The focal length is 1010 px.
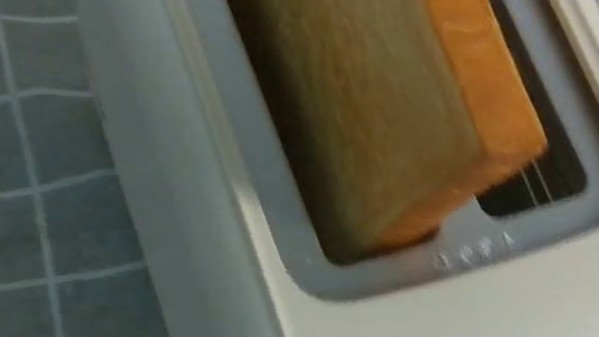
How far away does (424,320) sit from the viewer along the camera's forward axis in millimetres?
240

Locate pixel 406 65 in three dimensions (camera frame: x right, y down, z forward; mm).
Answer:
(24, -23, 231)

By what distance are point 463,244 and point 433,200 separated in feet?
0.092

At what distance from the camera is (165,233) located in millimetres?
305

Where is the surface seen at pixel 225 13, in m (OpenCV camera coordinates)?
(-0.020, -0.041, 0.276)

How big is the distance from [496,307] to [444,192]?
0.037 metres

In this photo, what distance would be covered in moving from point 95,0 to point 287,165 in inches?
3.97

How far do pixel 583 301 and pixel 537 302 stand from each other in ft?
0.040

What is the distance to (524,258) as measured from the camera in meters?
0.252

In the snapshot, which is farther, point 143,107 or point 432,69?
point 143,107

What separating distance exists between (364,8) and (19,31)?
9.53 inches

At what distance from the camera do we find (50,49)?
44.1cm

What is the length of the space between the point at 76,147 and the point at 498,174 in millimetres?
244

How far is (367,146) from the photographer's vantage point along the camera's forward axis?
0.816 feet

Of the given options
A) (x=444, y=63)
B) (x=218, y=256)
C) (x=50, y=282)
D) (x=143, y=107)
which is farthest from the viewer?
(x=50, y=282)

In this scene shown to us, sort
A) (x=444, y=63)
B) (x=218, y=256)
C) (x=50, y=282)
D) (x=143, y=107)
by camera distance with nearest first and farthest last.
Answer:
(x=444, y=63)
(x=218, y=256)
(x=143, y=107)
(x=50, y=282)

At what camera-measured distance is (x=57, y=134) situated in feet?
1.390

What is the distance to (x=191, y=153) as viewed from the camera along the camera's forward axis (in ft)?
0.851

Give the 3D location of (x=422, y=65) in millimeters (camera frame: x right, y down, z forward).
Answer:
(27, -23, 226)

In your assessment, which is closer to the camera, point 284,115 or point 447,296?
point 447,296

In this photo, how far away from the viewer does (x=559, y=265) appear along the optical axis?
253 millimetres

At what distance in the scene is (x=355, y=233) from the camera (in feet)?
0.845

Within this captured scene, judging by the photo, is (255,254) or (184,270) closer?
(255,254)
